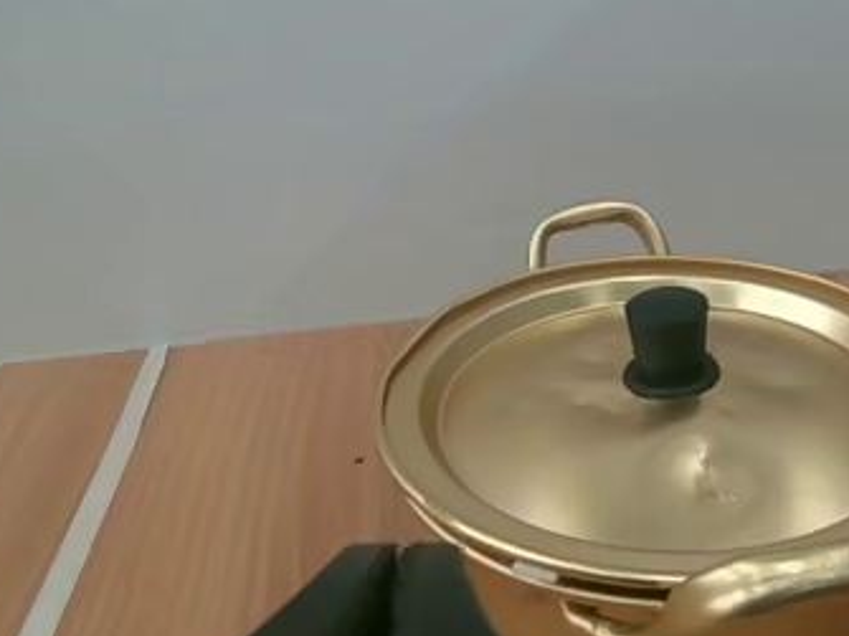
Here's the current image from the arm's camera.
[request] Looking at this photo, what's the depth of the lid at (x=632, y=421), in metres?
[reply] 0.268 m.
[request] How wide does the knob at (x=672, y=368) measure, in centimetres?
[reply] 2.0 cm.
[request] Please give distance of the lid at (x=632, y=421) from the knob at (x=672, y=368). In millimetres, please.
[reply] 19 mm.
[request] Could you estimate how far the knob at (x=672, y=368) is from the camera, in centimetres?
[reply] 27.2 cm.
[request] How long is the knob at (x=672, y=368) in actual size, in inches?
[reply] 1.2 in.
